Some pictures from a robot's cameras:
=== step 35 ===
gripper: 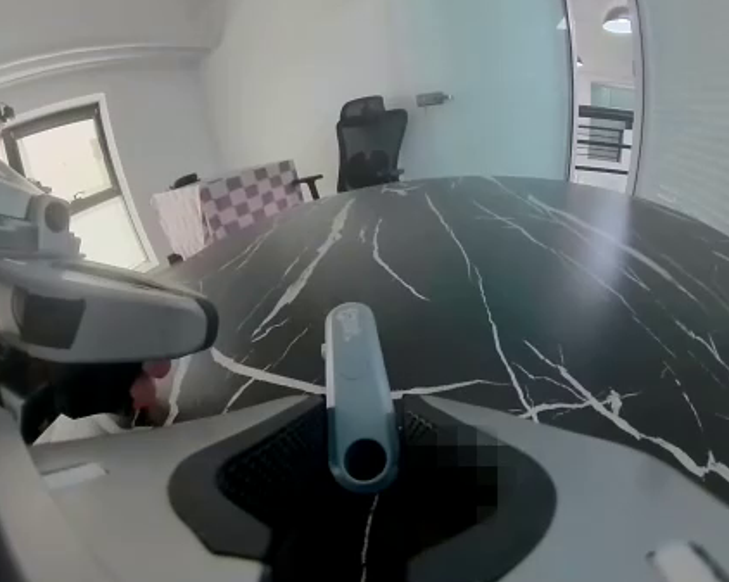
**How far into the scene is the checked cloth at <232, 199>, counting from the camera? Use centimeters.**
119.6 centimeters

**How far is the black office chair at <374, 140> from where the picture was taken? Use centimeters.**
156.8 centimeters

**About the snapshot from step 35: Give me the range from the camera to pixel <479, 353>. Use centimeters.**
14.0 centimeters

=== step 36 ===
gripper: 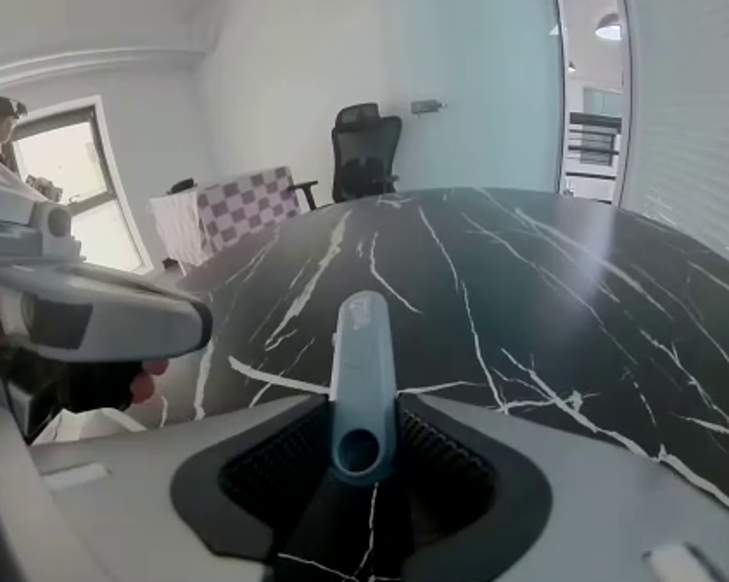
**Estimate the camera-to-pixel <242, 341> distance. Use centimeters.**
21.9 centimeters

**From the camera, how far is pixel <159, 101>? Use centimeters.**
181.6 centimeters

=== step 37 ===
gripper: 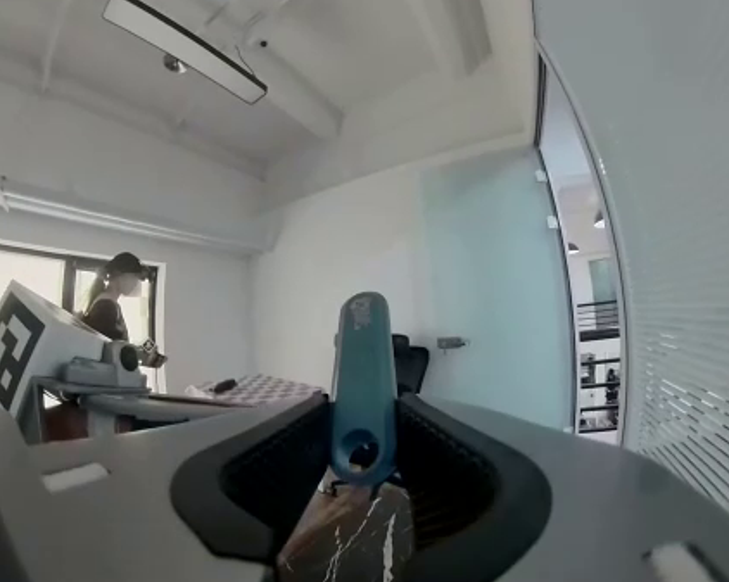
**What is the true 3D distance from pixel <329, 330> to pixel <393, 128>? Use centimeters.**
205.6 centimeters

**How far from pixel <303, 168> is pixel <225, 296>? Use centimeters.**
176.3 centimeters

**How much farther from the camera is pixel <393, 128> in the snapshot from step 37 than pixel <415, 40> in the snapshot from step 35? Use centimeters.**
109.4 centimeters

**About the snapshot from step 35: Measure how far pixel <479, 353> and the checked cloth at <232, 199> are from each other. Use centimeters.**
138.0 centimeters

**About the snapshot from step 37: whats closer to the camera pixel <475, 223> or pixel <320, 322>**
Pixel <475, 223>

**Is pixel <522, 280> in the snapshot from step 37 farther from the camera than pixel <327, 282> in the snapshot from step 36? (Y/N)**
Y

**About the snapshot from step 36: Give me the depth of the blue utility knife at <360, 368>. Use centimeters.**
11.6 centimeters

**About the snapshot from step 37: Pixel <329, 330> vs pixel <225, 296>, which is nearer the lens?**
Pixel <329, 330>

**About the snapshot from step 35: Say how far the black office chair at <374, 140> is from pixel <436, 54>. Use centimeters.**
67.7 centimeters

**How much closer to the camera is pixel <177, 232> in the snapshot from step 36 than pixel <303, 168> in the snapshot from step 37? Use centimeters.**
143.8 centimeters

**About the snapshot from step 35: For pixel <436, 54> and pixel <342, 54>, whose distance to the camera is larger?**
Pixel <342, 54>

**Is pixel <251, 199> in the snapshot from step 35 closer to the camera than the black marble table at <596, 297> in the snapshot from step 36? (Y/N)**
N

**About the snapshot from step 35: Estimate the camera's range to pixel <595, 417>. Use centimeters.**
9.1 centimeters

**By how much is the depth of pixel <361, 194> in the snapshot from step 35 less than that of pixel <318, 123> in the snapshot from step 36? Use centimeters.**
123.6 centimeters

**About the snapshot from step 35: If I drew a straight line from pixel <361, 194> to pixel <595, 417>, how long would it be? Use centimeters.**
52.1 centimeters

